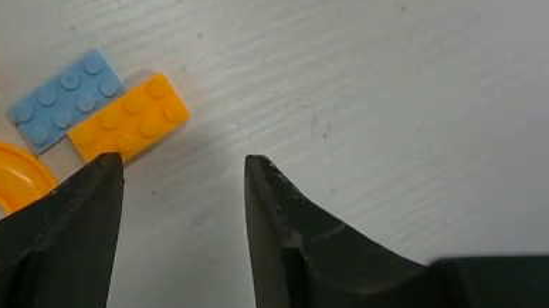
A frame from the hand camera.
Input: Along the approach vector, what's the offset from the TCP to the orange brick at <131, 116>? I need it in cm. Answer in a sentence.
Output: Along the tool axis, the orange brick at <131, 116> sits beyond the tool tip by 1.6 centimetres.
Input: Can you tell me the distance from the gripper's fingers to the light blue plate at <64, 100>? I need it in cm. Answer in a sentence.
Output: The gap between the jaw tips and the light blue plate at <64, 100> is about 4.2 centimetres.
Input: What lateral offset separates the orange brick at <131, 116> from the gripper's fingertips? I need it in cm. Answer in a sentence.
Output: The lateral move that lines the hand up with the orange brick at <131, 116> is 1.7 centimetres left.
